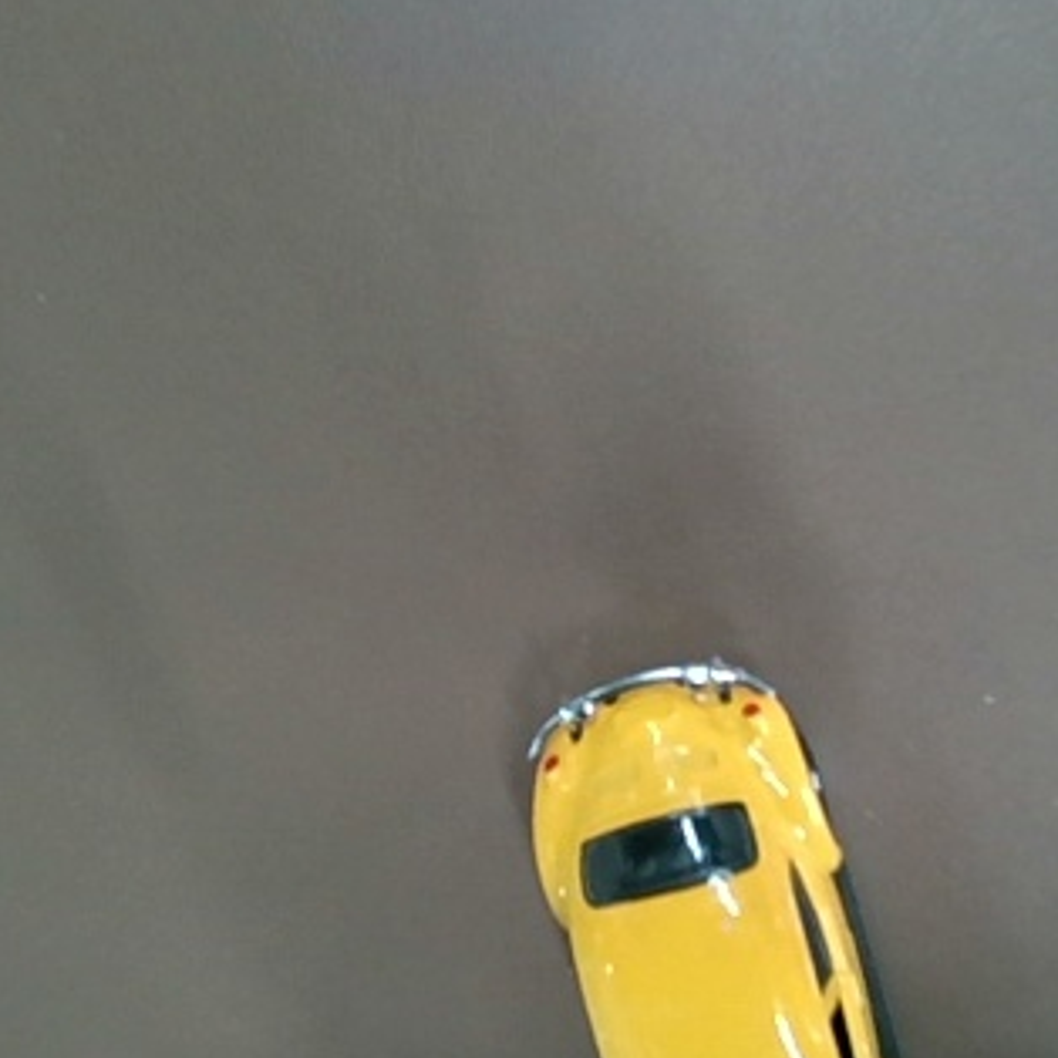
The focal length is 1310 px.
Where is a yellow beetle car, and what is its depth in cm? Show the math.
Pixel: (685, 850)
Opposite edges: (594, 1032), (858, 951)
Size in the image = √((858 − 594)² + (1032 − 951)²) = 276 px
Actual size ≈ 4.3 cm
Depth = focal length × actual size ÷ size in the image = 1310 × 4.3 ÷ 276 = 20.4 cm
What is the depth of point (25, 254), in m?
0.212
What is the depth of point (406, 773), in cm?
22.1
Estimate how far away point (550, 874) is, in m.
0.205
